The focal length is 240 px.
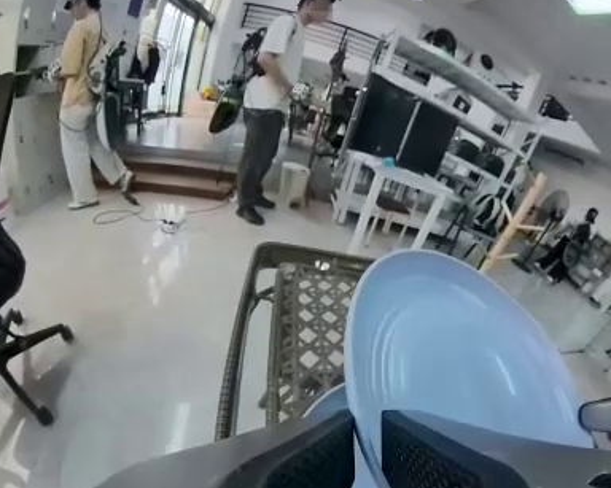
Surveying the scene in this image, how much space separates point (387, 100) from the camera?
1.324 m

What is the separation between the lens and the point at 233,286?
1.359 m

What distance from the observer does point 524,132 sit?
225.0cm

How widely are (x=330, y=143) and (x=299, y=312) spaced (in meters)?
3.440

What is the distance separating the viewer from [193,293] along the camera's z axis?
4.126 feet

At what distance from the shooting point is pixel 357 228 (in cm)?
171.5

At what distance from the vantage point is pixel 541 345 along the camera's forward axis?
132mm

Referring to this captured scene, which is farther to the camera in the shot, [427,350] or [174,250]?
[174,250]

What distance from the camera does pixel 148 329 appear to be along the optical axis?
3.286 feet

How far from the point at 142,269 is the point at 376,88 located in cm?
165.1

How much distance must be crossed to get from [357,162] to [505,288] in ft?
6.938

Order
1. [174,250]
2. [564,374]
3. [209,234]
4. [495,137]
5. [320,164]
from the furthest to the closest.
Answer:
[320,164]
[495,137]
[209,234]
[174,250]
[564,374]

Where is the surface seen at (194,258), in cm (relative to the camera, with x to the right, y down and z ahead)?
(-69.4, 7.2, 151.3)

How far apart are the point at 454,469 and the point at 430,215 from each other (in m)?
1.846

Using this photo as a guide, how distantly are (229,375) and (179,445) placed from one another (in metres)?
0.720

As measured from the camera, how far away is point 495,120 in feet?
12.383

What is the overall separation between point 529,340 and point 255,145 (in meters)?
2.032

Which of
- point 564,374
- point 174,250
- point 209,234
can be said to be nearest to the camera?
point 564,374

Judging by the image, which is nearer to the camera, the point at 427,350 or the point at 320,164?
the point at 427,350

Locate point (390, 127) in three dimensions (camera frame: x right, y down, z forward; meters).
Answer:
(0.501, -0.755, 1.433)

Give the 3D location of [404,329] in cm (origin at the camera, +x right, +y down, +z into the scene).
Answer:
(6.5, 5.6, 14.2)

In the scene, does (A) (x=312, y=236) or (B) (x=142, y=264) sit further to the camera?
(A) (x=312, y=236)

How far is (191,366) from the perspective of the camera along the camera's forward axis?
0.892 m
